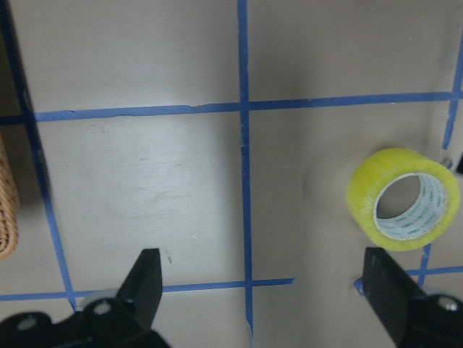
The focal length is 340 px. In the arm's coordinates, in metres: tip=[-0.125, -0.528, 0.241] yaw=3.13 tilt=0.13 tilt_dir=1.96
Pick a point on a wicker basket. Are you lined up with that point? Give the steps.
Wicker basket: at (9, 192)
Where the gripper would land: (241, 139)
Offset right in the image ~ -0.242 m
Offset up in the image ~ -0.035 m
Image right, in the arm's axes = (cos(yaw), sin(yaw)) = (cos(3.13), sin(3.13)) = (-1.000, 0.012)
Image up, in the arm's axes = (-sin(yaw), cos(yaw)) = (-0.012, -1.000)
Move = offset right * image right + offset up * image up = -0.242 * (-1.000, 0.012) + (-0.035) * (-0.012, -1.000) = (0.242, 0.032) m
Target = tip + move = (-0.125, -0.528) + (0.242, 0.032) = (0.117, -0.496) m
Distance to move = sqrt(0.242**2 + 0.032**2) = 0.244 m
Lined up (within 0.02 m)? 0.244 >= 0.02, so no
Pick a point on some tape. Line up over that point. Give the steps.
Tape: at (412, 230)
Where the gripper would land: (241, 139)
Offset right in the image ~ 0.201 m
Offset up in the image ~ -0.110 m
Image right, in the arm's axes = (cos(yaw), sin(yaw)) = (cos(3.13), sin(3.13)) = (-1.000, 0.012)
Image up, in the arm's axes = (-sin(yaw), cos(yaw)) = (-0.012, -1.000)
Move = offset right * image right + offset up * image up = 0.201 * (-1.000, 0.012) + (-0.110) * (-0.012, -1.000) = (-0.200, 0.112) m
Target = tip + move = (-0.125, -0.528) + (-0.200, 0.112) = (-0.325, -0.416) m
Distance to move = sqrt((-0.200)**2 + 0.112**2) = 0.229 m
Already lined up (within 0.02 m)? 0.229 >= 0.02, so no
